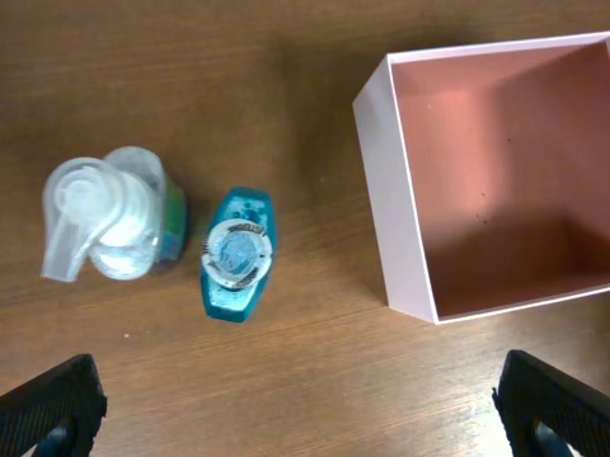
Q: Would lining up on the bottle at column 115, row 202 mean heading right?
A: no
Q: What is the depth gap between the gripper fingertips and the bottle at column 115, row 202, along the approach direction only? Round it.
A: around 11 cm
